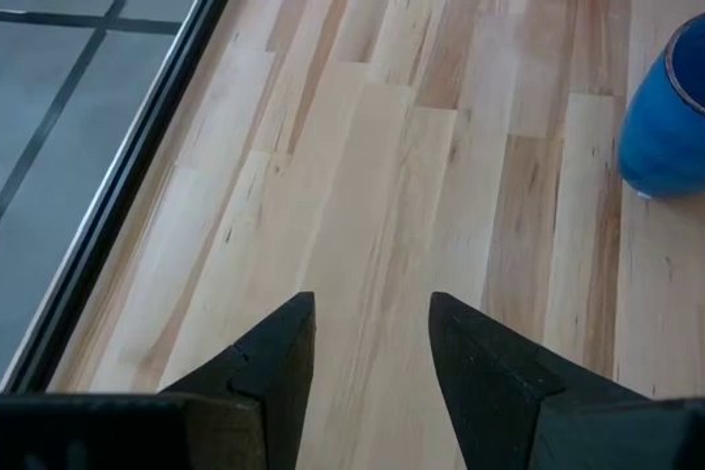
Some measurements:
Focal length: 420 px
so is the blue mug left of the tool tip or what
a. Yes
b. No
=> b
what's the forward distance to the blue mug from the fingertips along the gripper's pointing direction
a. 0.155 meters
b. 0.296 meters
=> a
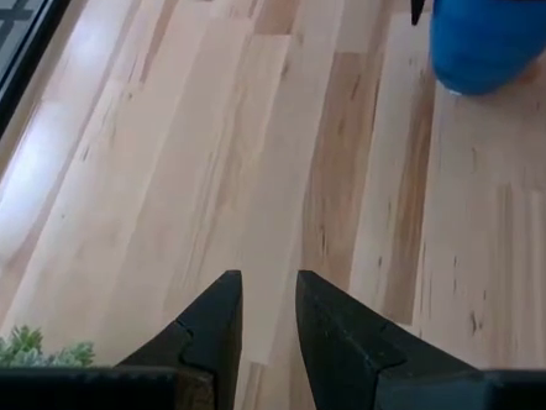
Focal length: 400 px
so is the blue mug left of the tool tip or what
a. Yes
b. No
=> b
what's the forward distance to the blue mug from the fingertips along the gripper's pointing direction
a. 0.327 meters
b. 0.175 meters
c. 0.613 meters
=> b
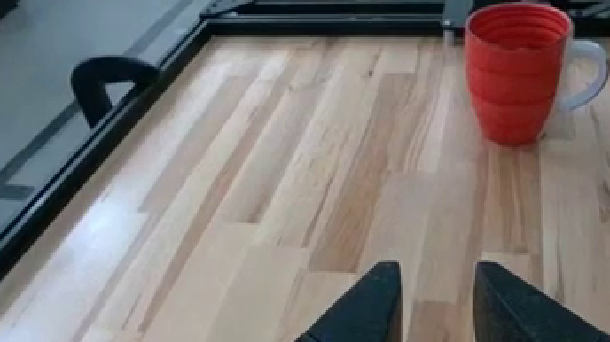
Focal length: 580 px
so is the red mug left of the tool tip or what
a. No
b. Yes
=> a
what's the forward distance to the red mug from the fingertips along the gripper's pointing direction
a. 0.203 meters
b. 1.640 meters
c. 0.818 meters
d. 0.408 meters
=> d
